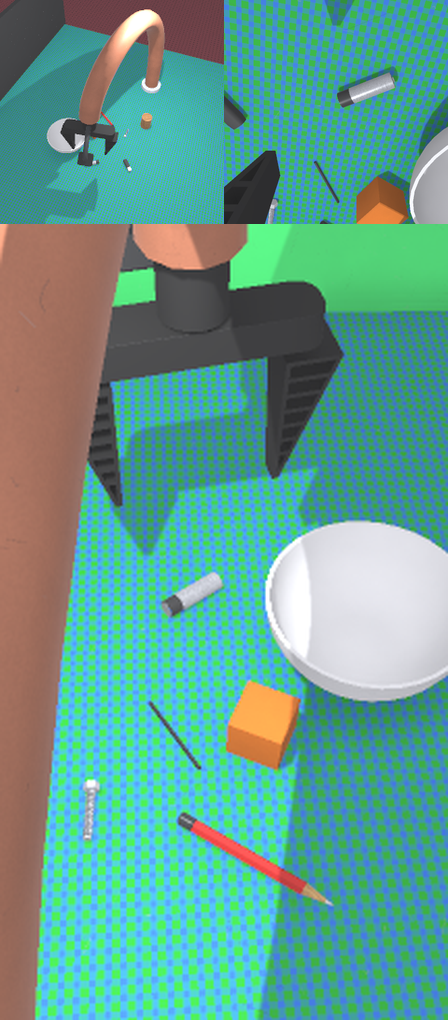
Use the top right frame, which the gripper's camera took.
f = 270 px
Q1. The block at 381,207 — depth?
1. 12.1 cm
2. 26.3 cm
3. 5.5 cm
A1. 2. 26.3 cm

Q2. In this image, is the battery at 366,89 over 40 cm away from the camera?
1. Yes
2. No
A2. 2. No

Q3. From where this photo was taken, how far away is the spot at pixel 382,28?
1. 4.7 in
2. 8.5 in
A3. 2. 8.5 in

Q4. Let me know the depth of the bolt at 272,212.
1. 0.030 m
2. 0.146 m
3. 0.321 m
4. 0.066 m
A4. 3. 0.321 m

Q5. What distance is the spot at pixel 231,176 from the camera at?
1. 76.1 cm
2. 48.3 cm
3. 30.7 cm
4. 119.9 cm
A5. 3. 30.7 cm

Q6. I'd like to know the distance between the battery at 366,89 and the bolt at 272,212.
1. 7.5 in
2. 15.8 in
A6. 1. 7.5 in

